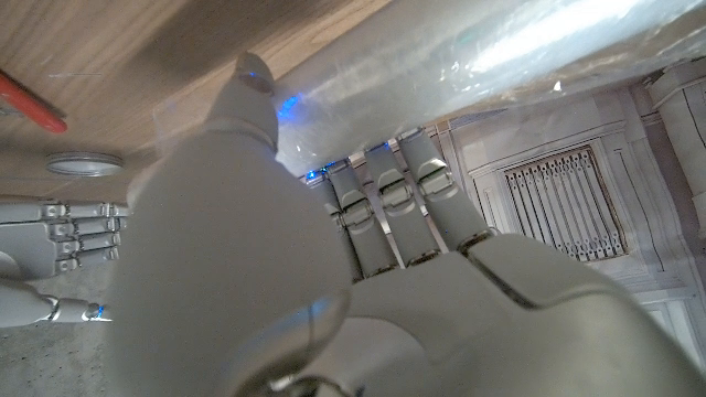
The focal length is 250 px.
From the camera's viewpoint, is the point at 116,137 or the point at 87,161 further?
the point at 87,161

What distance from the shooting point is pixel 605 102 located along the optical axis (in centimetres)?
42.7

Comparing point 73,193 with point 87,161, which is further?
point 73,193

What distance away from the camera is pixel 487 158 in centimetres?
49.8

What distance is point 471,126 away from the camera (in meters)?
0.51

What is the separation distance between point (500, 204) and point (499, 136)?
125 millimetres

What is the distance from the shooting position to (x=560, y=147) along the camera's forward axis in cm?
45.1

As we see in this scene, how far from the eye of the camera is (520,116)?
0.47 metres

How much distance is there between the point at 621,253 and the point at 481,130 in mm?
303

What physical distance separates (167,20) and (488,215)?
0.54 m

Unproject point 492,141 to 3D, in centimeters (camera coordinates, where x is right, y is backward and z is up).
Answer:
(28.9, -49.4, 11.9)

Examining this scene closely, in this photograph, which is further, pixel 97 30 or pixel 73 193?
pixel 73 193

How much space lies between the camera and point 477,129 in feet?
1.65

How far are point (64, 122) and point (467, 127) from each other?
0.60 metres

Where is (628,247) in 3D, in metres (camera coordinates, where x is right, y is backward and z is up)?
(0.477, -0.419, -0.065)

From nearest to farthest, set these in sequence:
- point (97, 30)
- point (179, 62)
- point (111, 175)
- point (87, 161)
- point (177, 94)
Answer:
point (97, 30), point (179, 62), point (177, 94), point (87, 161), point (111, 175)

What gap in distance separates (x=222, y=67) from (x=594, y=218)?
1.984 feet

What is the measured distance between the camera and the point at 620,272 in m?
0.42

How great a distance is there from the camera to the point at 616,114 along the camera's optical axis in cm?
42.2

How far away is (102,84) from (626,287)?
0.76m

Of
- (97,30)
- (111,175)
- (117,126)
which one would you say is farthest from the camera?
(111,175)

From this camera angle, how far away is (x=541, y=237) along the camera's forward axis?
466 mm

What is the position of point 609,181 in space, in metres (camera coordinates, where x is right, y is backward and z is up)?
(0.453, -0.427, 0.039)
